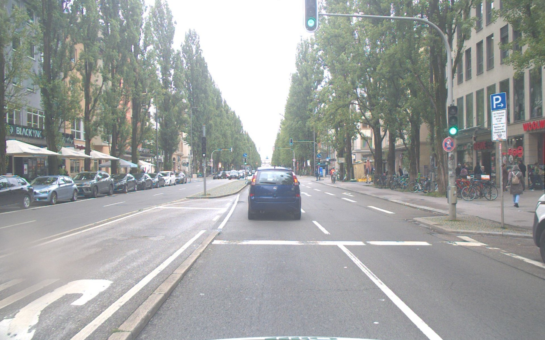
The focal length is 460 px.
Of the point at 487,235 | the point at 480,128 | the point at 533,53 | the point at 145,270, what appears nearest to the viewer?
the point at 145,270

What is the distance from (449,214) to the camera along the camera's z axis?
53.0ft

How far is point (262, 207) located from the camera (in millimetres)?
13589

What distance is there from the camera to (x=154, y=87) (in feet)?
185

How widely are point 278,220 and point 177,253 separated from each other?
6246 millimetres

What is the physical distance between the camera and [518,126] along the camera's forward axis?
30.6 m

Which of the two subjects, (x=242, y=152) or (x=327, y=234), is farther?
(x=242, y=152)

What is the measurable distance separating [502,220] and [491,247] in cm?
480

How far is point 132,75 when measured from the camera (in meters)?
49.4

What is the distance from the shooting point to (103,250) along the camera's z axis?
8.46m

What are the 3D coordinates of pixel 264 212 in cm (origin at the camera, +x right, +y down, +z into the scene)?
(-38, 129, 1373)

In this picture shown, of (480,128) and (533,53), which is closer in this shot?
(533,53)

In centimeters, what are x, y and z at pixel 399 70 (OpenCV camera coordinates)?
(831, -625, 3119)

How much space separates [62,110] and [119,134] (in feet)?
47.9

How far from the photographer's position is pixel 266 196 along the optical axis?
1363cm

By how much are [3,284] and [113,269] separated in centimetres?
140

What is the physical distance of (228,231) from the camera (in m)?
11.3

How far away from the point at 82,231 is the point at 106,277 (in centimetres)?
536

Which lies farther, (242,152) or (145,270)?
(242,152)

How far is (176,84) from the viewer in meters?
73.1

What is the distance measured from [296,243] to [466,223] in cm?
569

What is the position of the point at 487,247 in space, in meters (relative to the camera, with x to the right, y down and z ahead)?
(4.26, 1.55, 9.27)

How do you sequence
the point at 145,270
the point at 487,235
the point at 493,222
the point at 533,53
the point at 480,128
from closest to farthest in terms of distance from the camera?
the point at 145,270, the point at 487,235, the point at 493,222, the point at 533,53, the point at 480,128
